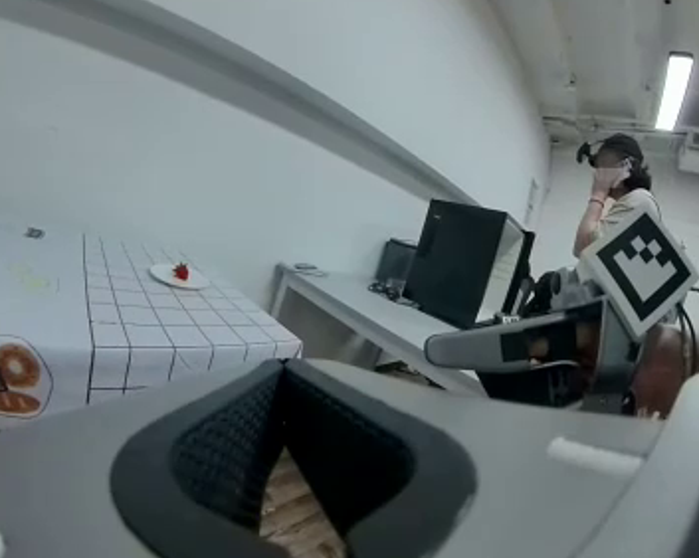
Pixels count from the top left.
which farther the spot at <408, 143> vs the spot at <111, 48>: the spot at <408, 143>
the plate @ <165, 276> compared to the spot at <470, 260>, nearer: the plate @ <165, 276>
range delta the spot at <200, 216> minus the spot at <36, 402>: 71.3 centimeters
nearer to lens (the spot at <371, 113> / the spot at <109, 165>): the spot at <109, 165>
